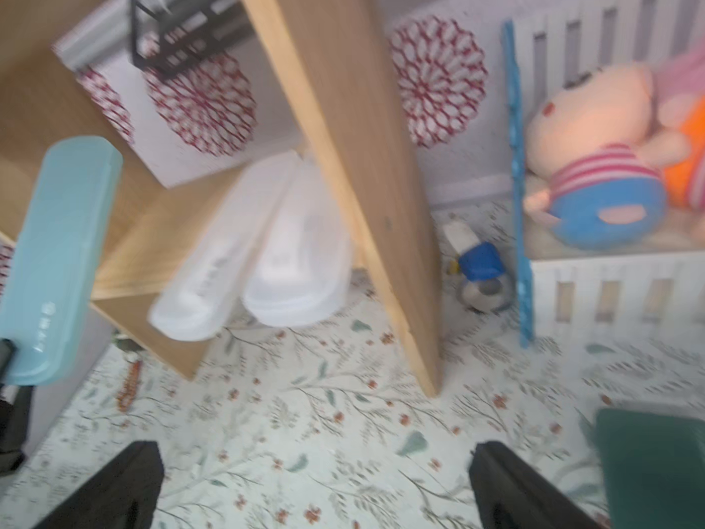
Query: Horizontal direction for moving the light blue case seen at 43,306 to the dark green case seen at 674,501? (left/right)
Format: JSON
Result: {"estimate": "right"}
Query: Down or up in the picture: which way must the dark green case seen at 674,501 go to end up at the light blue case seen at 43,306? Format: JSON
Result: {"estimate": "up"}
